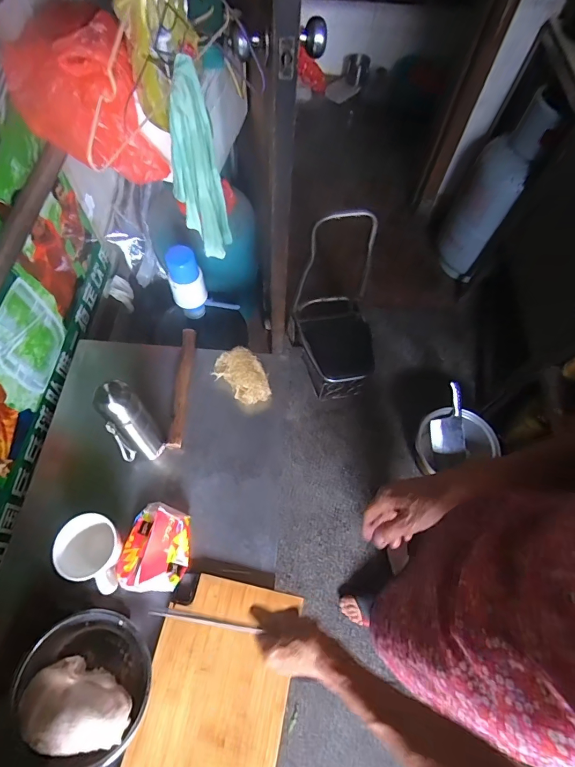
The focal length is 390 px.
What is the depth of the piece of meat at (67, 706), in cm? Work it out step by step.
Opposite edges: (17, 706), (132, 705)
Physical size ≈ 17.0 cm
Size in pixels = √((132 - 17)² + (706 - 705)²) = 115 px
Depth = focal length × physical size / size in pixels = 390 × 17.0 / 115 = 57.7 cm
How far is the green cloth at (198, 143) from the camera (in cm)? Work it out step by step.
Opposite edges: (176, 54), (215, 258)
Physical size ≈ 35.4 cm
Size in pixels = √((215 - 176)² + (258 - 54)²) = 208 px
Depth = focal length × physical size / size in pixels = 390 × 35.4 / 208 = 66.4 cm
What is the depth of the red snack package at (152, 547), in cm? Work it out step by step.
Opposite edges: (152, 503), (152, 592)
Physical size ≈ 15.9 cm
Size in pixels = 592 - 503 = 89 px
Depth = focal length × physical size / size in pixels = 390 × 15.9 / 89 = 69.7 cm
